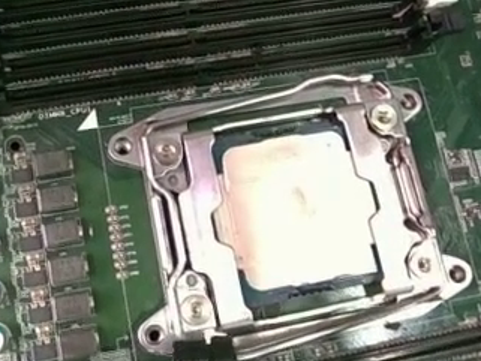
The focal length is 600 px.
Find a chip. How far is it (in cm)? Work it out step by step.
Position in the image: (57, 196)
Opposite edges: (37, 200), (75, 196)
Size in pixels = sqrt((75 - 37)^2 + (200 - 196)^2) = 38 px
Real size ≈ 1.1 cm
Distance from the camera = focal length * real size / size in pixels = 600 * 1.1 / 38 = 17.4 cm
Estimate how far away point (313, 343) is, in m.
0.171
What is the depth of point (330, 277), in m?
0.171
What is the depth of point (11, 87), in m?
0.183
